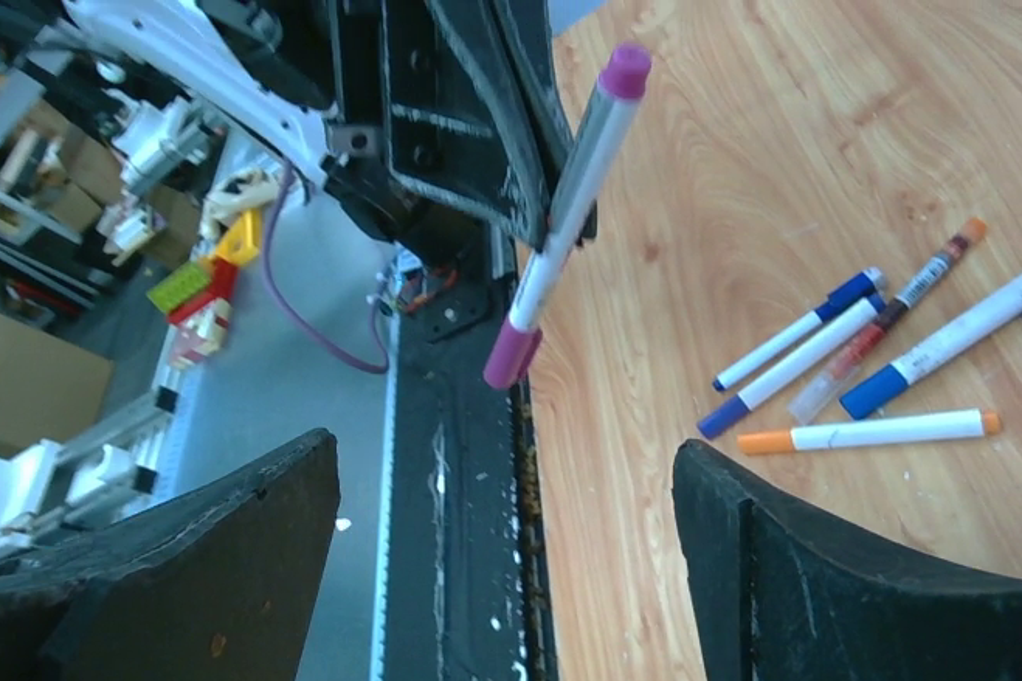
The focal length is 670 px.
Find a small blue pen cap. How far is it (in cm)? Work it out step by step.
Location: (883, 387)
Edge pixels: (847, 411), (899, 375)
Size in the image = sqrt((899 - 847)^2 + (411 - 375)^2) = 63 px
Physical size ≈ 3.1 cm
Distance from the camera = focal length * physical size / size in the image = 670 * 3.1 / 63 = 33.0 cm
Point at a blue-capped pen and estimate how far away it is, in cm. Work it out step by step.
Location: (869, 280)
Edge pixels: (714, 381), (883, 274)
Size in the image = sqrt((883 - 714)^2 + (381 - 274)^2) = 200 px
Physical size ≈ 10.9 cm
Distance from the camera = focal length * physical size / size in the image = 670 * 10.9 / 200 = 36.5 cm
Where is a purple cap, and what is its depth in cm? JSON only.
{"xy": [622, 78], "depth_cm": 13.8}
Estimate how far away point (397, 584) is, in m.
0.48
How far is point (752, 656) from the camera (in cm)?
9.5
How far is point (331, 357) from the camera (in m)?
0.67
